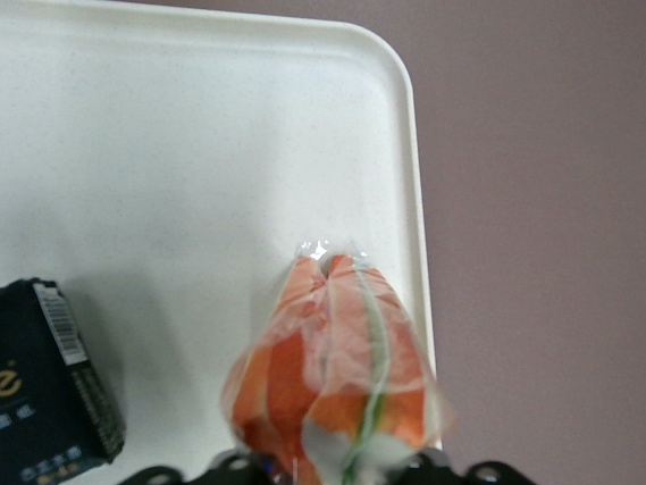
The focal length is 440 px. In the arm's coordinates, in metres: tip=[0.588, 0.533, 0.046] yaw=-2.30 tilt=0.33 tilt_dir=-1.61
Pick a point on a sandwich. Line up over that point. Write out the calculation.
Sandwich: at (329, 362)
Where the gripper would land: (340, 423)
Gap right in the image: about -0.009 m
Gap up in the image: about 0.025 m
Image right, in the arm's axes = (cos(yaw), sin(yaw)) = (cos(-2.30), sin(-2.30)) = (-0.666, -0.746)
Image up, in the arm's axes = (-sin(yaw), cos(yaw)) = (0.746, -0.666)
Move = gap right * image right + gap up * image up = -0.009 * (-0.666, -0.746) + 0.025 * (0.746, -0.666) = (0.025, -0.010) m
Goal = tip + move = (0.588, 0.533) + (0.025, -0.010) = (0.613, 0.523) m
Distance to move = sqrt(0.025^2 + (-0.010)^2) = 0.027 m
Lined up to begin with (within 0.02 m)? 0.027 >= 0.02, so no
